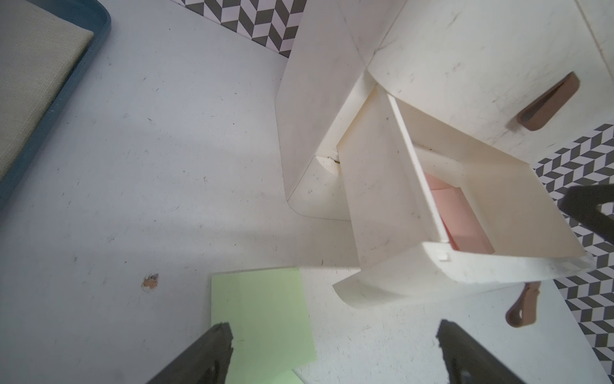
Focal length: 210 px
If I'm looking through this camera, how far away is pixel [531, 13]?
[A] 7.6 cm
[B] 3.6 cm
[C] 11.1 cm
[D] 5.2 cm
[C]
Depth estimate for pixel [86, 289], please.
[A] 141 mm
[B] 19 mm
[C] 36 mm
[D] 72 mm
[A]
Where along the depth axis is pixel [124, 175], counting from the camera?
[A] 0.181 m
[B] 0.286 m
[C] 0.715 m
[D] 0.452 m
[A]
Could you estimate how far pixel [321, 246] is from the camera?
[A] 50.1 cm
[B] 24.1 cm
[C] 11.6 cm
[B]
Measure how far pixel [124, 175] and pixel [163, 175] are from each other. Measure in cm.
2.7 cm
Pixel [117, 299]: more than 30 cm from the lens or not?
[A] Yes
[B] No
[B]
